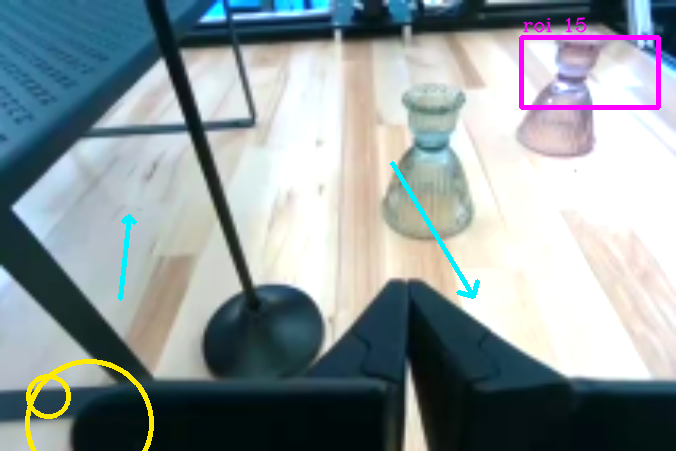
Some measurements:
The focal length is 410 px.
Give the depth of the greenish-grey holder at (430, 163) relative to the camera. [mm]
285 mm
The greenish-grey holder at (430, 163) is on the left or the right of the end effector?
Right
